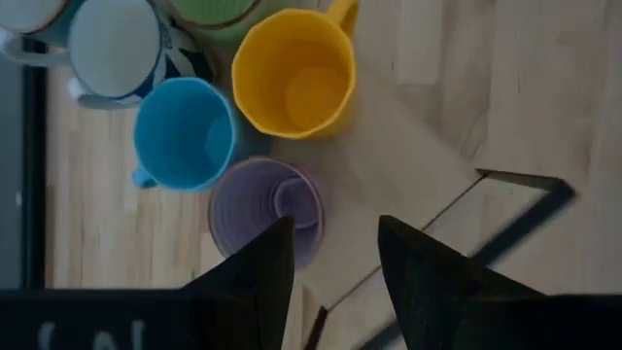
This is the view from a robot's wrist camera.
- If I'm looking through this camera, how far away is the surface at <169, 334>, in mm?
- Approximately 35 mm.
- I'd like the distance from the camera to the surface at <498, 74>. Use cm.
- 31.6 cm, roughly.
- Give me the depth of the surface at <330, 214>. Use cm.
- Its depth is about 30.7 cm.
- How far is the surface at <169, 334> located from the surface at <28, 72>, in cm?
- Just about 55.7 cm.
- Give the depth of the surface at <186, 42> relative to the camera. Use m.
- 0.254 m.
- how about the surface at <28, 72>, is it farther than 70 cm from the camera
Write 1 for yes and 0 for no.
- 0
